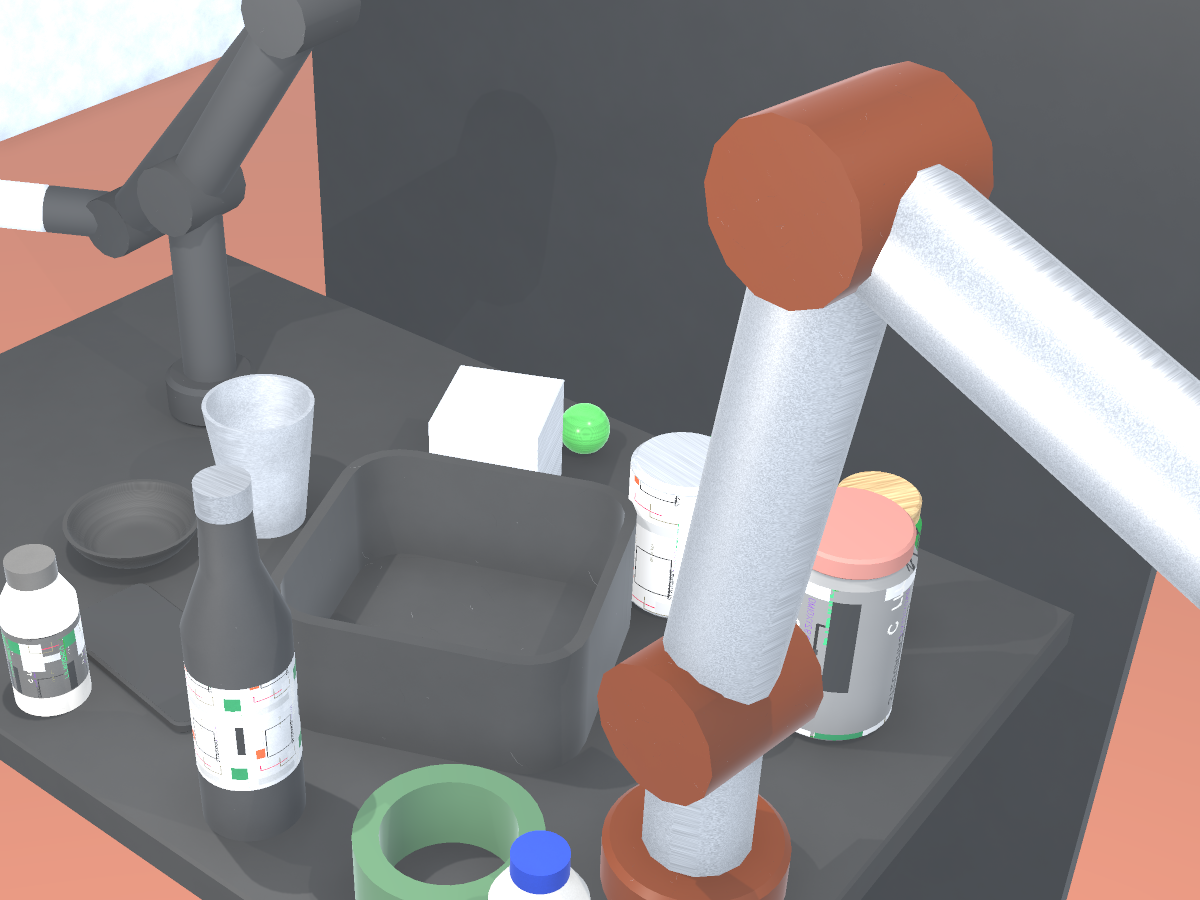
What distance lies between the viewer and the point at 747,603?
2.628ft

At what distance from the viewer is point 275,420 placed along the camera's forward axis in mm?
1230

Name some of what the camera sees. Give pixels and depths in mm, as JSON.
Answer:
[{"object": "jar", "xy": [859, 611], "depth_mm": 998}]

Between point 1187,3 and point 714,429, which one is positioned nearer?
point 714,429

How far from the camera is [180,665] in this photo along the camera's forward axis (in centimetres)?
108.6

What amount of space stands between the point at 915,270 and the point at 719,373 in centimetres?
82.5

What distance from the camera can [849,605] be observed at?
0.996 metres

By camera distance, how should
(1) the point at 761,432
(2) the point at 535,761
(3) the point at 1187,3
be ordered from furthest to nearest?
(3) the point at 1187,3 → (2) the point at 535,761 → (1) the point at 761,432

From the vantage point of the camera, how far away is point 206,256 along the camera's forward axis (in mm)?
1267

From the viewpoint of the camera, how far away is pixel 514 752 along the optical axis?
40.10 inches

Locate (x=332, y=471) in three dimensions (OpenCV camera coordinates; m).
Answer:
(-0.204, 0.016, 1.291)

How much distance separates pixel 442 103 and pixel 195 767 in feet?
2.385

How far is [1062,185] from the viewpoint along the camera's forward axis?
3.948 ft

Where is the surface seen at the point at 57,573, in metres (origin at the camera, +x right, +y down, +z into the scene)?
(-0.328, 0.075, 1.024)

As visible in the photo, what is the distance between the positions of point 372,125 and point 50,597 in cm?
71.5

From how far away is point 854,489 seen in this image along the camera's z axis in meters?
1.044

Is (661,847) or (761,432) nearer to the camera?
(761,432)

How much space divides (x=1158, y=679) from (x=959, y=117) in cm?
159.5
